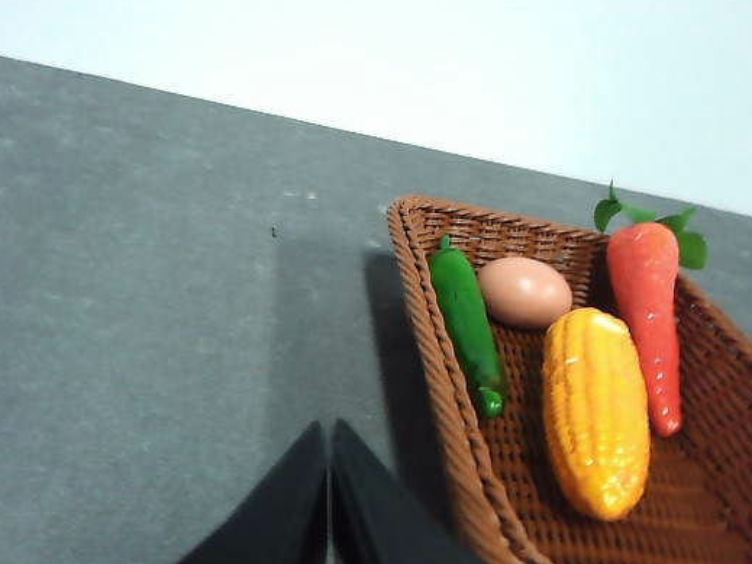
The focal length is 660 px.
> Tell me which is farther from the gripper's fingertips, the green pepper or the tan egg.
the tan egg
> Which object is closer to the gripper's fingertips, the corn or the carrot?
the corn
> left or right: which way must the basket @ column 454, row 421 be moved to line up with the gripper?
left
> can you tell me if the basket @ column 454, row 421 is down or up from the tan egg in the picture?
down
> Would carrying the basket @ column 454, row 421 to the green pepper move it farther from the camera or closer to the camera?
farther
